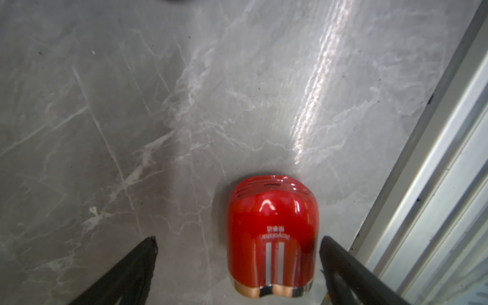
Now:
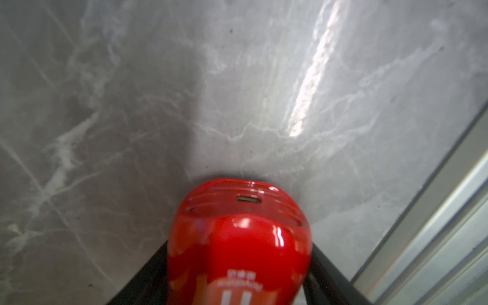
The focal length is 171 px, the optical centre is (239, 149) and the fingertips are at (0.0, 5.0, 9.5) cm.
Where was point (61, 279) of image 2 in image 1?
[113, 256]
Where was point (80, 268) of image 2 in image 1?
[131, 247]
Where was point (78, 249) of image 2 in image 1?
[134, 229]
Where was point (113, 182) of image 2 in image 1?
[173, 177]
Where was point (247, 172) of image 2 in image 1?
[263, 173]
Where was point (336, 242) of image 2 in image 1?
[326, 230]
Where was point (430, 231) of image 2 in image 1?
[395, 224]
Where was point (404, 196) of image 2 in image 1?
[371, 195]
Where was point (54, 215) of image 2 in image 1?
[125, 200]
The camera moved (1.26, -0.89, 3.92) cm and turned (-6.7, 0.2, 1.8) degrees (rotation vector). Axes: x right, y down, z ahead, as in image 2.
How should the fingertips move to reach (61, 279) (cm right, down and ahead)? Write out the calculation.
Same point in image 1: (113, 256)
Lens distortion: small
Without the rotation = (113, 256) rotated by (6.7, -0.2, -1.8) degrees = (123, 234)
Disparity in x = 123 - 61 = 62 px
Pixels from centre = 123 - 239 = -116 px
Depth = (focal length * move right - pixels from centre * move ahead) / disparity = (171 * 1.26 - (-116) * 3.92) / 62 = (215.46 - (-454.72)) / 62 = 670.18 / 62 = 10.8 cm
Right of the camera ~ -11.3 cm
Down from the camera ~ 7.7 cm
Offset = (right, down, depth) - fingertips = (-11.3, 7.7, 10.8) - (0.0, 5.0, 9.5) = (-11.3, 2.7, 1.3) cm
Between the fingers? no
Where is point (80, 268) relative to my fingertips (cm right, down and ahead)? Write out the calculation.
Same point in image 1: (131, 247)
Lens distortion: small
Without the rotation = (131, 247) rotated by (6.7, -0.2, -1.8) degrees = (139, 225)
Disparity in x = 139 - 80 = 59 px
Pixels from centre = 139 - 239 = -100 px
Depth = (focal length * move right - pixels from centre * move ahead) / disparity = (171 * 1.26 - (-100) * 3.92) / 59 = (215.46 - (-392)) / 59 = 607.46 / 59 = 10.3 cm
Right of the camera ~ -9.5 cm
Down from the camera ~ 6.7 cm
Offset = (right, down, depth) - fingertips = (-9.5, 6.7, 10.3) - (0.0, 5.0, 9.5) = (-9.5, 1.7, 0.8) cm
Between the fingers? no
